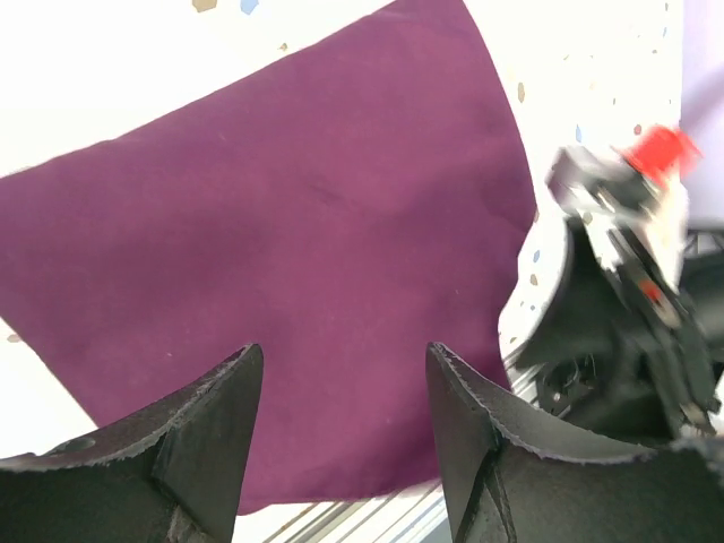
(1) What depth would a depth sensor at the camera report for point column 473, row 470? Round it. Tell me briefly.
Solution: It's 9 cm away.
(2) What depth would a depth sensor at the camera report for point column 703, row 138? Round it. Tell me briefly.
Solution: It's 60 cm away.
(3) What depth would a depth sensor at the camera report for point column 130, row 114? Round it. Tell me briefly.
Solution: It's 24 cm away.
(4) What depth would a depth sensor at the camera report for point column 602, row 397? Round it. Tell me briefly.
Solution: It's 22 cm away.
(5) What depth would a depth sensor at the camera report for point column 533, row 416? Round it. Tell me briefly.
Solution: It's 8 cm away.
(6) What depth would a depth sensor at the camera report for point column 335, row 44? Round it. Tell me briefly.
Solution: It's 29 cm away.
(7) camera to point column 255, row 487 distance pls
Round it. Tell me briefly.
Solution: Looks like 30 cm.
